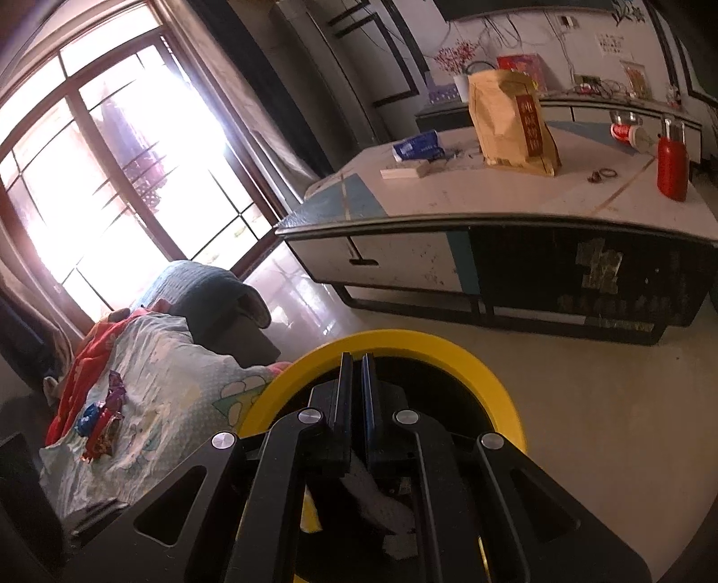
Q: Can you tell me which is farther away, point (x=519, y=269) or point (x=336, y=461)? Answer in a sentence.
A: As for point (x=519, y=269) and point (x=336, y=461), the farther away is point (x=519, y=269).
Q: Between point (x=392, y=80) and point (x=442, y=277), what's closest to the camera? Answer in a sentence.
A: In this photo, of point (x=392, y=80) and point (x=442, y=277), the one closer to the camera is point (x=442, y=277).
Q: From where the camera sits, does point (x=332, y=472) lie nearer than point (x=286, y=249)? Yes or no?
A: Yes
Q: What's the 3D distance point (x=332, y=472) to point (x=286, y=249)? Answer in a sentence.
A: A straight line from point (x=332, y=472) to point (x=286, y=249) would be 78.3 in long.
Q: Less than 150 in between the lens and point (x=184, y=256)? Yes or no?
A: Yes
